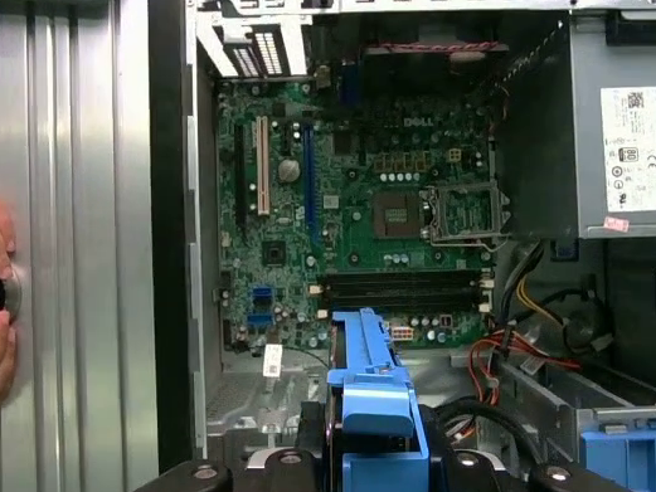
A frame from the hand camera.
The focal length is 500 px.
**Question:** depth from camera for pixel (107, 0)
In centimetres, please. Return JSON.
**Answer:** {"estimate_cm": 45.3}

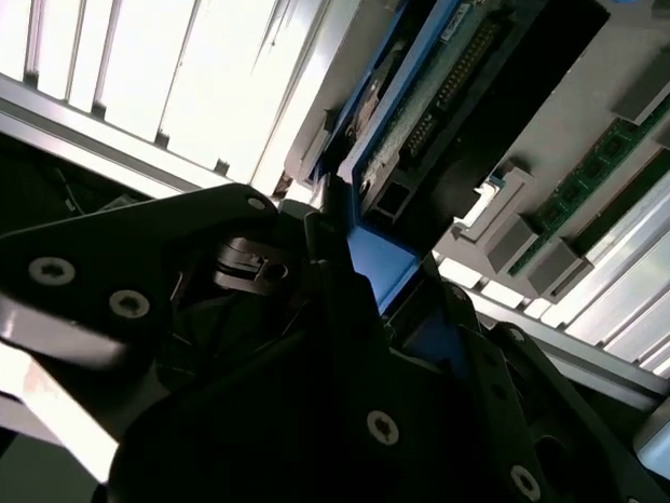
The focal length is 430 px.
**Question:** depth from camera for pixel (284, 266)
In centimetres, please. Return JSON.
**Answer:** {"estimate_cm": 11.1}

